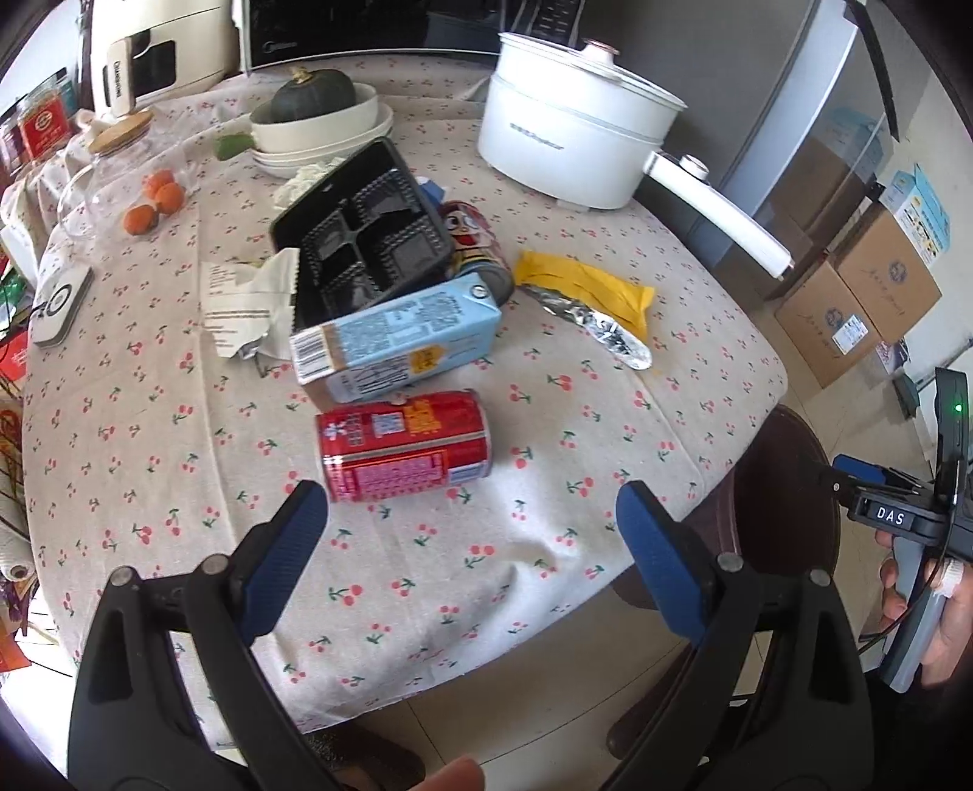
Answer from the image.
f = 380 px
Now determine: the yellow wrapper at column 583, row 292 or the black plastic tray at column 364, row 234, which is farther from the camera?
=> The yellow wrapper
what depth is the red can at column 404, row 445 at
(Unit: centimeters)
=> 17.1 centimeters
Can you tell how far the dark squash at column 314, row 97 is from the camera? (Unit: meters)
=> 0.279 meters
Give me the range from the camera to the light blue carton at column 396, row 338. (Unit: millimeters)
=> 195 millimeters
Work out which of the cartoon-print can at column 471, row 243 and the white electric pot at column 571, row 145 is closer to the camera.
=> The cartoon-print can
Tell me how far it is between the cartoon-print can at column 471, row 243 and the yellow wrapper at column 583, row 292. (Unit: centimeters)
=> 10.0 centimeters
